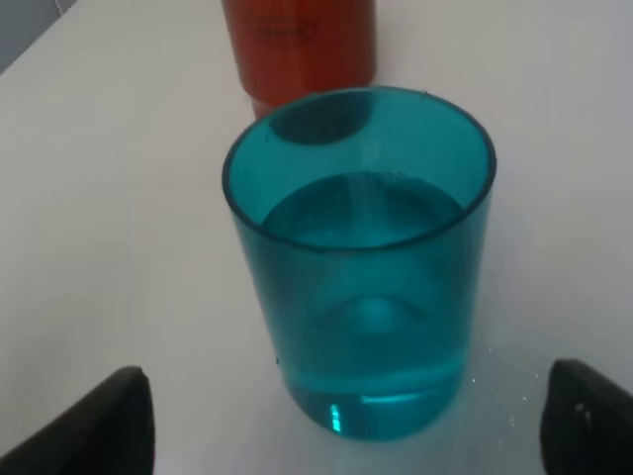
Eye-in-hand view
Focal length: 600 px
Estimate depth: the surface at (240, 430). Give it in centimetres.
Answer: 21 cm.
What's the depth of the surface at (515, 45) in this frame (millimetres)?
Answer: 390 mm.
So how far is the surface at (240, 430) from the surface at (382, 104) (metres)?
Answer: 0.12 m.
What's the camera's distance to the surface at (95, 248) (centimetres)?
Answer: 29 cm.
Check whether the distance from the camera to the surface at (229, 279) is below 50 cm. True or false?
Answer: True.
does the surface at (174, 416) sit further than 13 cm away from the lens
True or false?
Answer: True.
